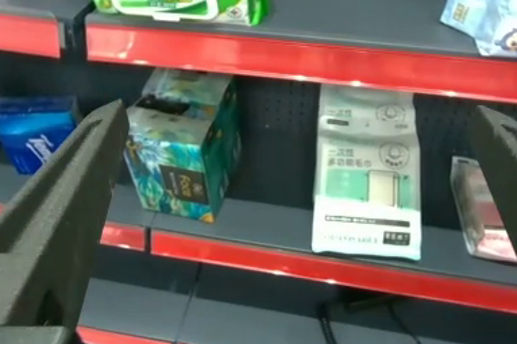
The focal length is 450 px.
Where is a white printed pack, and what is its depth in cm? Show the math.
Location: (366, 188)
Endpoints: (318, 169), (419, 175)
Apparent span = √((419 − 318)² + (175 − 169)²) = 101 px
Actual span ≈ 17.2 cm
Depth = focal length × actual span ÷ apparent span = 450 × 17.2 ÷ 101 = 76.6 cm
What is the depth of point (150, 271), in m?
1.134
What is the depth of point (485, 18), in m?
0.438
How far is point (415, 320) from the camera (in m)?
1.045
